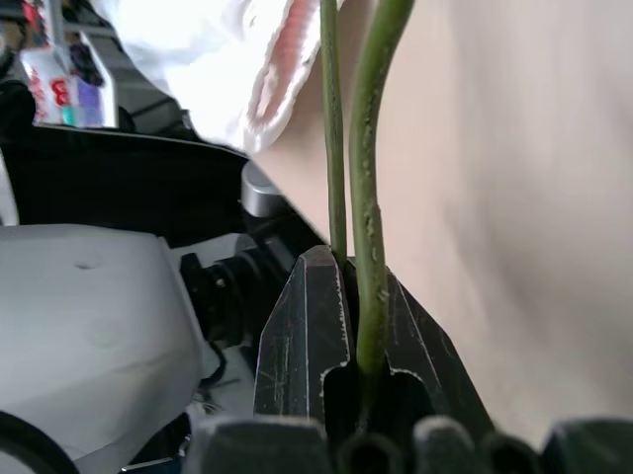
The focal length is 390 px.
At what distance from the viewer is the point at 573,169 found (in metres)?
0.092

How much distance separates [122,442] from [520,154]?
0.898 ft

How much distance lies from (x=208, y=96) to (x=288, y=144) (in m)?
0.071

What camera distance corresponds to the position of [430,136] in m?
0.121

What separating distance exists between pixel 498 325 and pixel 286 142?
121mm

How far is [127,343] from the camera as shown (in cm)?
25.8

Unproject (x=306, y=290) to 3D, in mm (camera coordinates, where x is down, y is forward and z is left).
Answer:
(10, 70, 1)

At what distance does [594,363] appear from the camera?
96 mm

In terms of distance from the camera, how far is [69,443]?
0.224 m

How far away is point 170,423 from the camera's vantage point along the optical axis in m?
0.288

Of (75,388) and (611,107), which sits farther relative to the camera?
(75,388)

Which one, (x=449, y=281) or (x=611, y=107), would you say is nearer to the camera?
(x=611, y=107)

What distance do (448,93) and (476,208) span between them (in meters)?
0.035

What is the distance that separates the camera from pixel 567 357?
0.101 m

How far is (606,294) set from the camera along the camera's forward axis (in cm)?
9.2

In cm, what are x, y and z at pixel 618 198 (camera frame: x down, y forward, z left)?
(-0.8, 8.7, -6.9)

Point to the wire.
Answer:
[368,148]
